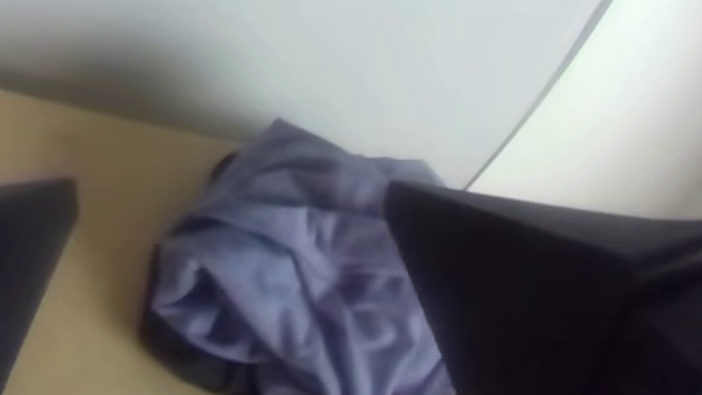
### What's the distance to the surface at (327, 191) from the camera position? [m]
~0.320 meters

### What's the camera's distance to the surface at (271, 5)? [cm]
~48.4 centimeters

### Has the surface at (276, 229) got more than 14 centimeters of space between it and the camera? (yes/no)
yes

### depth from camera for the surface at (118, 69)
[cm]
~49.6 centimeters

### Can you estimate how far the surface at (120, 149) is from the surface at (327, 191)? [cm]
~18.7 centimeters

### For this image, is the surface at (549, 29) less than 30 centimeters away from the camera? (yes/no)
no

